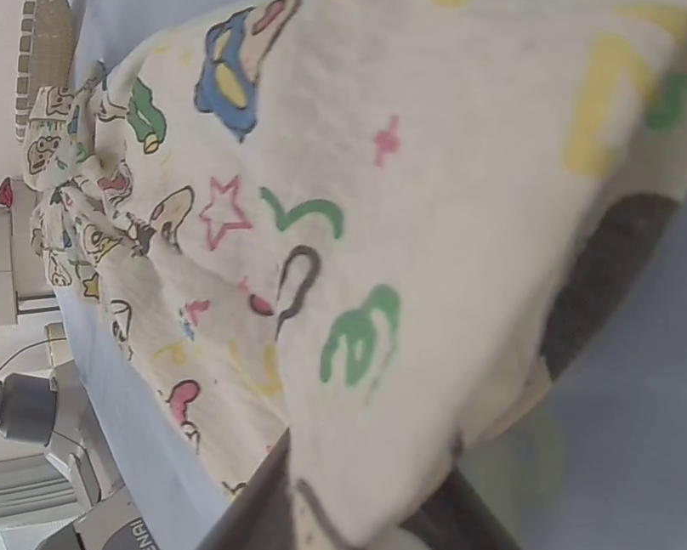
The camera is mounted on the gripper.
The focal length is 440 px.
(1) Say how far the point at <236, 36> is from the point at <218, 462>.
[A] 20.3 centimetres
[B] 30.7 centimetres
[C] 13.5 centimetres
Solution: C
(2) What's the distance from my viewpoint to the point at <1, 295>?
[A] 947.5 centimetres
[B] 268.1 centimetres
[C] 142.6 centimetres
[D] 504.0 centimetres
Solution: B
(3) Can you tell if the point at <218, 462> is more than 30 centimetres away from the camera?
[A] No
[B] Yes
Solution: A
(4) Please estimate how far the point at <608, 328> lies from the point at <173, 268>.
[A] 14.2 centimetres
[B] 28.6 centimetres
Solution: A
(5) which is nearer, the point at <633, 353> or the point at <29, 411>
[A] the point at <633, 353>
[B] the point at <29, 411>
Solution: A
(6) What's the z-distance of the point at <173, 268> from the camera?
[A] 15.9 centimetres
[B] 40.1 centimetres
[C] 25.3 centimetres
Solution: A
